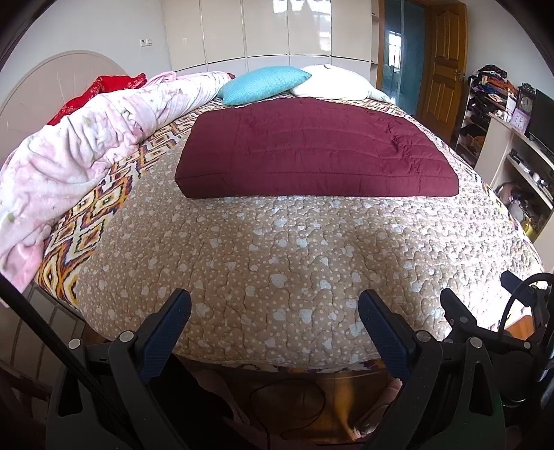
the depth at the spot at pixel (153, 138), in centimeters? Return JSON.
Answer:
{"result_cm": 67.4}
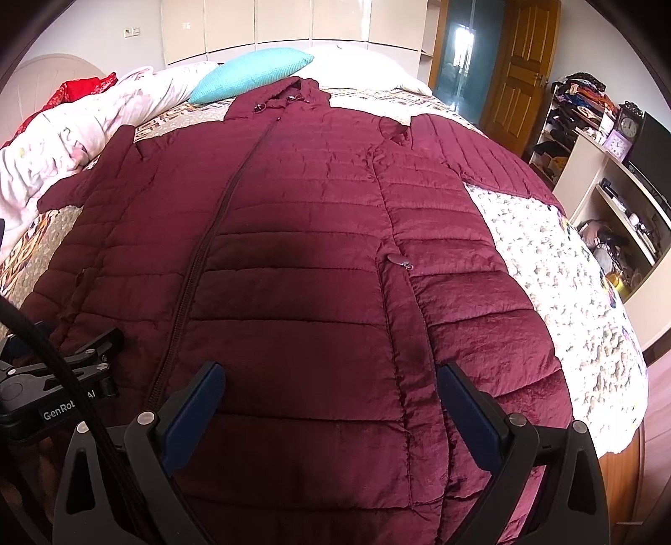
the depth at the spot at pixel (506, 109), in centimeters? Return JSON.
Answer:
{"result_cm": 171.7}
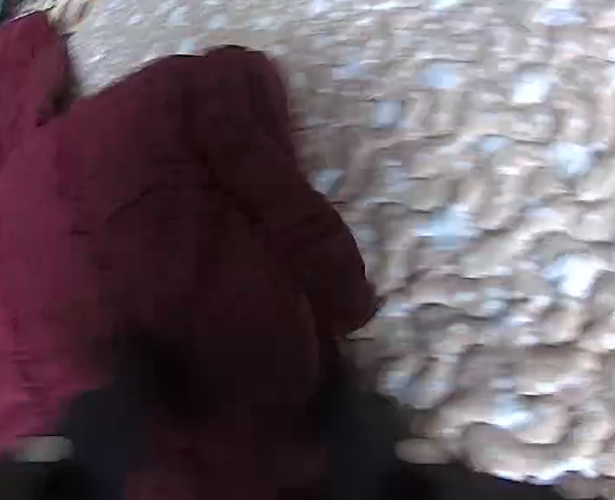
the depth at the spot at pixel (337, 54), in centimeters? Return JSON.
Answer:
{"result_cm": 23.9}
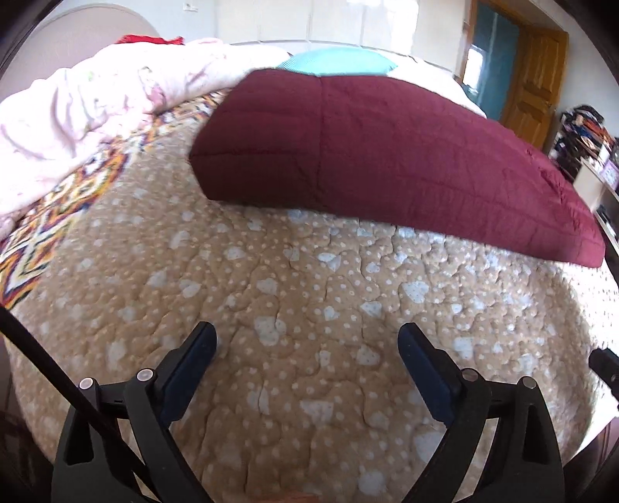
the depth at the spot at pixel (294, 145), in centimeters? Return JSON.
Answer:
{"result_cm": 13.6}
